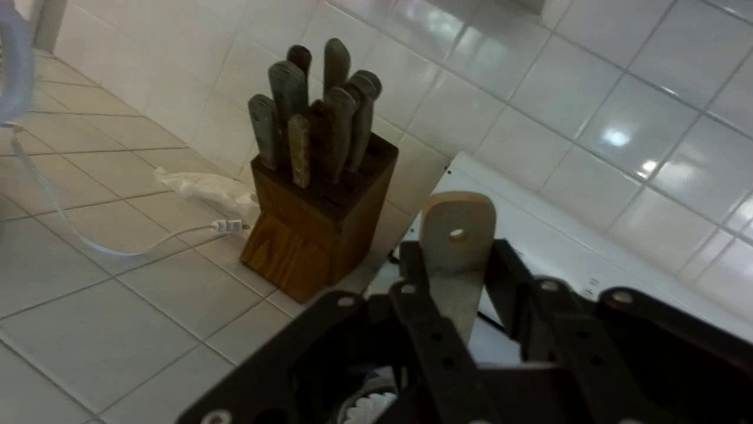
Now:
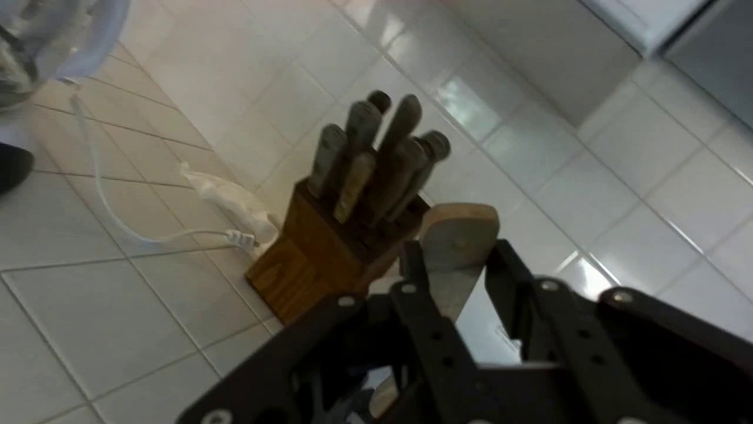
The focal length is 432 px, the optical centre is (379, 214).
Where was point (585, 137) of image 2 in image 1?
[550, 22]
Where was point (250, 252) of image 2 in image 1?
[242, 235]
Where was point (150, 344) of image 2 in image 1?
[152, 351]
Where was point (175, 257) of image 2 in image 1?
[163, 262]
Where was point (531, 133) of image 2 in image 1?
[493, 35]
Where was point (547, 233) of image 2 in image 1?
[534, 135]
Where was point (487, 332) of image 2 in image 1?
hidden
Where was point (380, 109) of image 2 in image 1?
[299, 65]
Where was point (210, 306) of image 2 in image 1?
[208, 299]
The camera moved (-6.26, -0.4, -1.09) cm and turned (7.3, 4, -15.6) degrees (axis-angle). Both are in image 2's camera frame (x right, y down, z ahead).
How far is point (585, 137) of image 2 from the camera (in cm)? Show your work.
Same point in image 1: (550, 22)
Lens distortion: small
With the camera's turn undone = (550, 22) rotated by (-7.3, -4, 15.6) degrees = (545, 133)
Disparity in x = 545 - 585 = -40 px
Pixels from centre = 545 - 379 = 166 px
Depth = (focal length * move right - pixels from centre * move ahead) / disparity = (432 * (-6.26) - 166 * (-1.09)) / (-40) = (-2704.32 - (-180.94)) / (-40) = -2523.38 / (-40) = 63.1 cm
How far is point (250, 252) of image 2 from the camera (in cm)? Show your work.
Same point in image 1: (242, 235)
Lens distortion: small
With the camera's turn undone = (242, 235) rotated by (-7.3, -4, 15.6) degrees = (199, 248)
Disparity in x = 199 - 250 = -51 px
Pixels from centre = 199 - 379 = -180 px
Depth = (focal length * move right - pixels from centre * move ahead) / disparity = (432 * (-6.26) - (-180) * (-1.09)) / (-51) = (-2704.32 - 196.2) / (-51) = -2900.52 / (-51) = 56.9 cm
